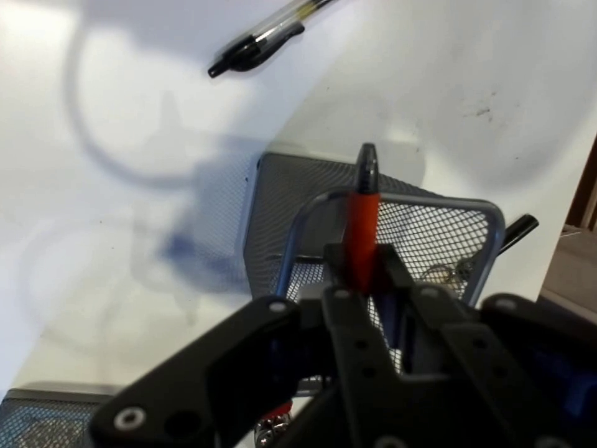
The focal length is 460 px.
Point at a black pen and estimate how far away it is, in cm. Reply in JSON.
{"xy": [252, 48], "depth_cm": 23.4}
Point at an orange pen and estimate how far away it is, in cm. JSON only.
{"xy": [365, 196], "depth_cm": 14.9}
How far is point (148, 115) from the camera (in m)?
0.241
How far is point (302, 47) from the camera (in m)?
0.247
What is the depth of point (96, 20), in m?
0.217
